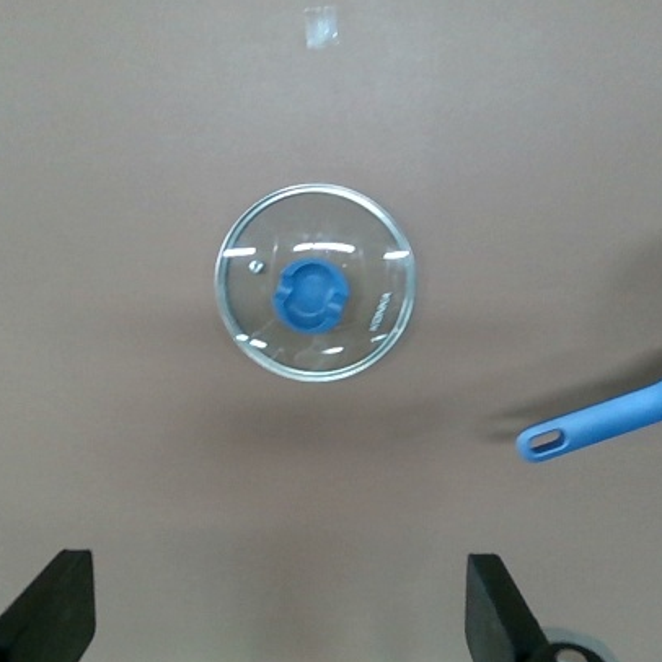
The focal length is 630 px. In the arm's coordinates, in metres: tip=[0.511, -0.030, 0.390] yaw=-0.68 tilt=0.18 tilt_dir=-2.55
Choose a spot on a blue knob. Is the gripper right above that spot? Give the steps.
Blue knob: pixel (312, 294)
Where the gripper would land: (333, 291)
Offset right in the image ≈ -0.016 m
Offset up in the image ≈ -0.003 m
Image right, in the arm's axes = (cos(yaw), sin(yaw)) = (cos(-0.68), sin(-0.68)) = (0.778, -0.629)
Image up, in the arm's axes = (-sin(yaw), cos(yaw)) = (0.629, 0.778)
Move = offset right × image right + offset up × image up = -0.016 × (0.778, -0.629) + (-0.003) × (0.629, 0.778) = (-0.014, 0.008) m
Target = tip + move = (0.511, -0.030) + (-0.014, 0.008) = (0.497, -0.022) m
Distance to move = √((-0.014)² + 0.008²) = 0.016 m
Lined up (within 0.02 m)? 0.016 < 0.02, so yes
